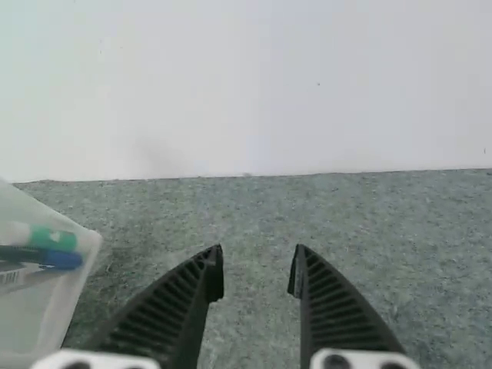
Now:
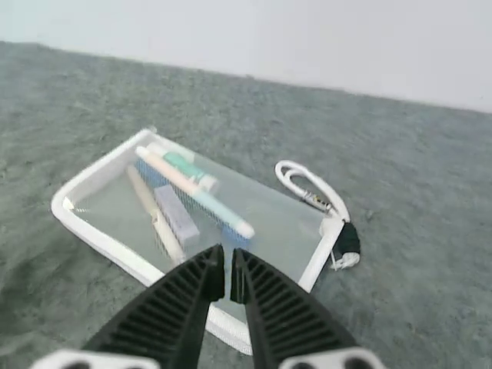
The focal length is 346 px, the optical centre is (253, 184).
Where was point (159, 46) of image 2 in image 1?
[159, 162]
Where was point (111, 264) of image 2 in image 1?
out of view
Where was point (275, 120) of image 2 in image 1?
[279, 215]
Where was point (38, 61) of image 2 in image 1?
[46, 197]
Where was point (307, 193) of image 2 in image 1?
hidden
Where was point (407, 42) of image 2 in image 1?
[394, 117]
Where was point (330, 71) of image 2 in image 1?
[325, 155]
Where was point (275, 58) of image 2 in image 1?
[270, 153]
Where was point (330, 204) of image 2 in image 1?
hidden
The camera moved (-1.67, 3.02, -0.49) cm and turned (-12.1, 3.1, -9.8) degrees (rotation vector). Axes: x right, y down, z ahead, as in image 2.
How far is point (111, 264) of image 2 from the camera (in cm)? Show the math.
Same point in image 1: out of view, so can't triangulate
Depth: about 26.5 cm
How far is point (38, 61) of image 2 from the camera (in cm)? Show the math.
Same point in image 1: (46, 197)
Lens distortion: small
Without the rotation = (46, 197) rotated by (12.1, -3.1, 9.8) degrees = (21, 83)
Disparity in y = 83 - 61 = 22 px
Pixels from centre = 83 - 184 = -101 px
Depth = (focal length * move down - pixels from centre * move ahead) / disparity = (346 * 3.02 - (-101) * (-0.49)) / 22 = (1044.92 - 49.49) / 22 = 995.43 / 22 = 45.2 cm
